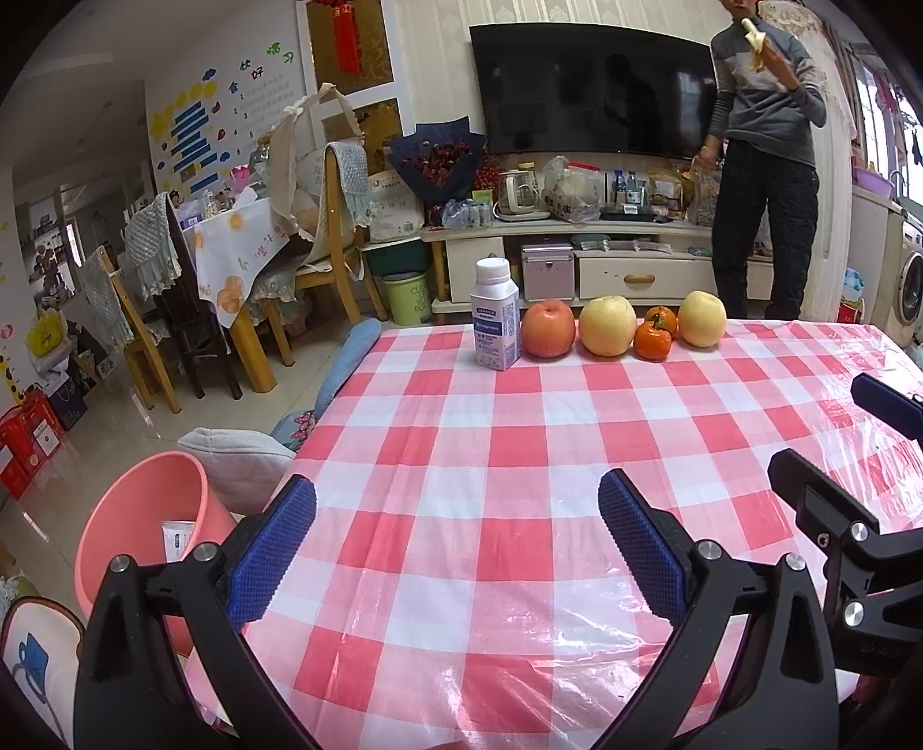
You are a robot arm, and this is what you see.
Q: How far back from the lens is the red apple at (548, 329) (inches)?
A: ~16.8 inches.
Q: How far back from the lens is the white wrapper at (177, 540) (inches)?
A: ~11.8 inches.
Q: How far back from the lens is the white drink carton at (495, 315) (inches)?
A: ~15.9 inches.
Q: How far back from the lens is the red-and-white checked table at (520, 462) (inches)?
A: ~12.3 inches.
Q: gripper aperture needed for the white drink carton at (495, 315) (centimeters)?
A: ~5.7 centimeters.
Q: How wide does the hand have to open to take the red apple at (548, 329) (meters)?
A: ~0.073 meters.
